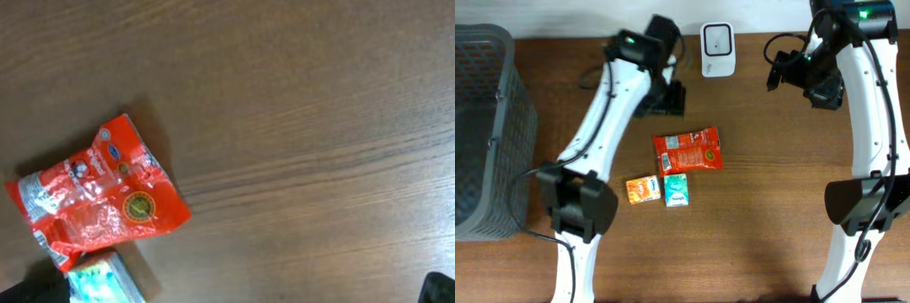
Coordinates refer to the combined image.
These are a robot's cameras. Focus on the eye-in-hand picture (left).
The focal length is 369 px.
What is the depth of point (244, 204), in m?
0.34
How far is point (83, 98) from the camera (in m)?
0.33
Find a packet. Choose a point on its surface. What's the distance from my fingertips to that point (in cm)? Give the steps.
Where the fingertips would meet: at (241, 289), depth ≈ 9.5 cm
Packet: at (98, 197), depth ≈ 32.7 cm
Forward = object depth − fingertip depth = 32.7 − 9.5 = 23.2 cm
Right of the fingertips ≈ -12.8 cm
Down from the fingertips ≈ 0.3 cm
Total distance = √(forward² + right² + down²) = √(23.2² + (-12.8)² + 0.3²) = 26.5 cm
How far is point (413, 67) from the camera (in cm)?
27.4
